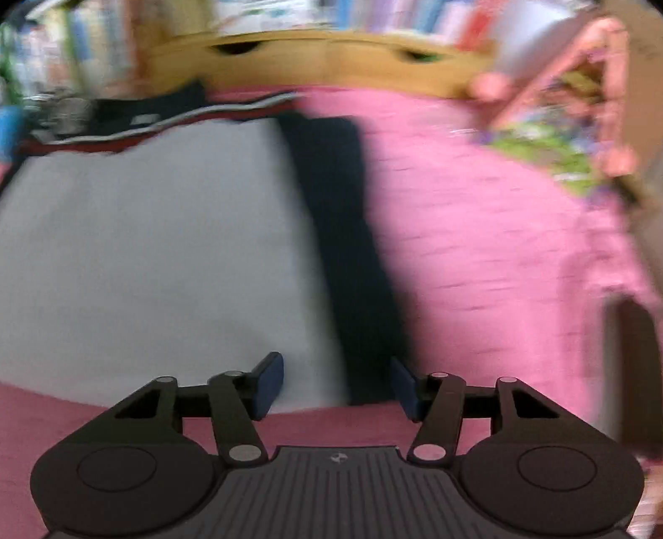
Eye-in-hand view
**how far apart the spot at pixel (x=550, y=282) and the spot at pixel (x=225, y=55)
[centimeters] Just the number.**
42.5

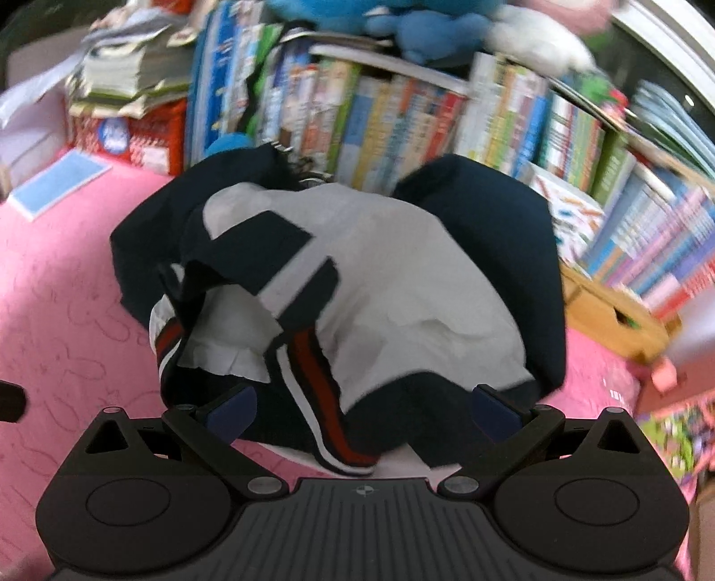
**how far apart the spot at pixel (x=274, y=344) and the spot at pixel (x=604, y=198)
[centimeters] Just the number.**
44.2

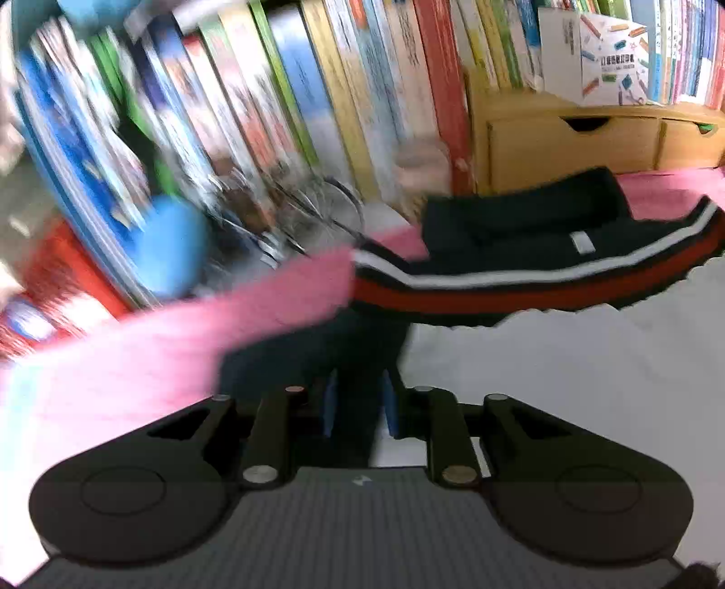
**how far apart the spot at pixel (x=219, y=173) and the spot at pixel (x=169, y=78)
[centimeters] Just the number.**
9.7

